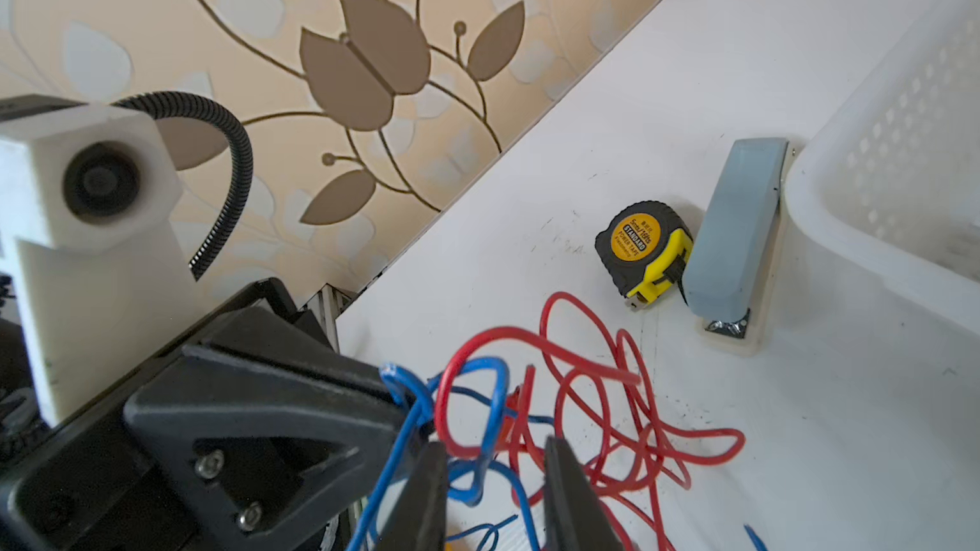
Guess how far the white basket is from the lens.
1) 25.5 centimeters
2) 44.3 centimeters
1
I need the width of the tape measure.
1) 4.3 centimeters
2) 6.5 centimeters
2
